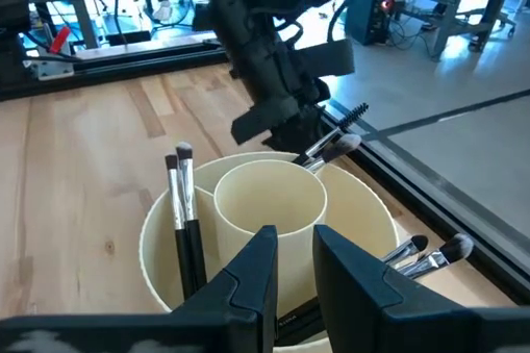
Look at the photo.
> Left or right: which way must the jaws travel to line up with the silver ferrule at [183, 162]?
left
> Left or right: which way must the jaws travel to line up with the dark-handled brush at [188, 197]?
left
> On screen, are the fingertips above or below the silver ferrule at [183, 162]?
below
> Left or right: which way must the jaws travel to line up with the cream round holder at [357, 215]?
right
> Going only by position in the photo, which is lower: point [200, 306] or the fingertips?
point [200, 306]
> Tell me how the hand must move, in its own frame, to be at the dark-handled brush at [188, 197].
left: 6.2 cm; down: 2.9 cm; forward: 10.5 cm
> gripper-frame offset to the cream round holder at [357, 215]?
right: 4.9 cm; down: 4.5 cm; forward: 11.3 cm
